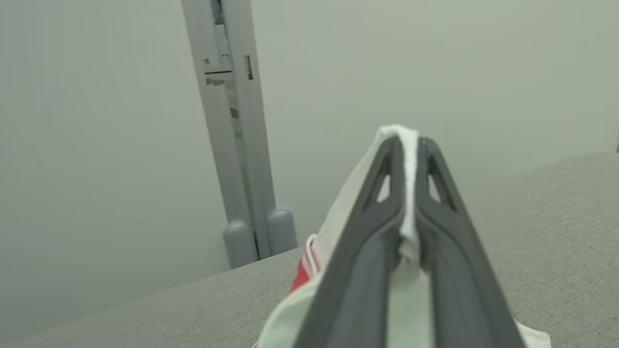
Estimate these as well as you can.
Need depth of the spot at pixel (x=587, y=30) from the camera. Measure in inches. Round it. I'd estimate 29 inches.
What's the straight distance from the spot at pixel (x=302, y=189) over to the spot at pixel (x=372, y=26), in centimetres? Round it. They're about 29 centimetres apart.
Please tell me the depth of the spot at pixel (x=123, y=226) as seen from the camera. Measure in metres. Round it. The depth is 0.63 metres.
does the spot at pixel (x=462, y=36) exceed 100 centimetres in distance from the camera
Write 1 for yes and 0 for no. 0
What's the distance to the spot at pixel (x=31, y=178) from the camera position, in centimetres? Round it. I'd say 57 centimetres.
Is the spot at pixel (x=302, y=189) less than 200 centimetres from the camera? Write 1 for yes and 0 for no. 1
